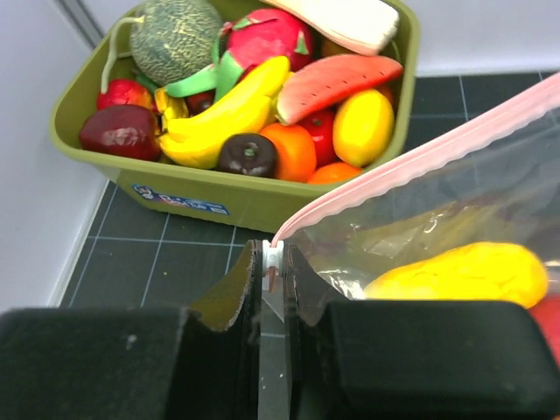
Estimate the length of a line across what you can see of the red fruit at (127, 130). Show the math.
Actual span ≈ 7.5 cm
Edges: (84, 123), (155, 135)
Span in pixels = sqrt((155 - 84)^2 + (135 - 123)^2) = 72 px
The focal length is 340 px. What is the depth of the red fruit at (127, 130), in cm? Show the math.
Distance from the camera = focal length * actual span / span in pixels = 340 * 7.5 / 72 = 35.4 cm
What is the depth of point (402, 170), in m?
0.165
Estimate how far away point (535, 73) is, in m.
0.505
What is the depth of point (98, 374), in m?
0.030
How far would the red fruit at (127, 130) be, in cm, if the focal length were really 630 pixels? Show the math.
Distance from the camera = focal length * actual span / span in pixels = 630 * 7.5 / 72 = 65.6 cm
